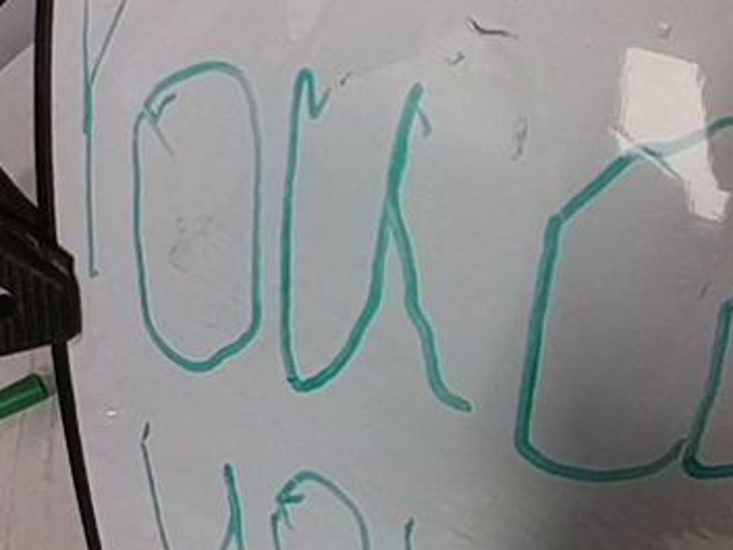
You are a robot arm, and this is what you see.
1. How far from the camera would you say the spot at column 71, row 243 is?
Close to 152 mm.
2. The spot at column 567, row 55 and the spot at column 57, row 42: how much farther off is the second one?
The gap is 52 mm.
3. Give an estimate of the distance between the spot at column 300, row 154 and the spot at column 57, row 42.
Close to 69 mm.
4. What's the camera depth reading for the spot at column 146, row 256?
Around 140 mm.
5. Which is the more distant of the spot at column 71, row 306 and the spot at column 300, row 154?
The spot at column 71, row 306, I'd say.
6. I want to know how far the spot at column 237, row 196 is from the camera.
It's 123 mm away.
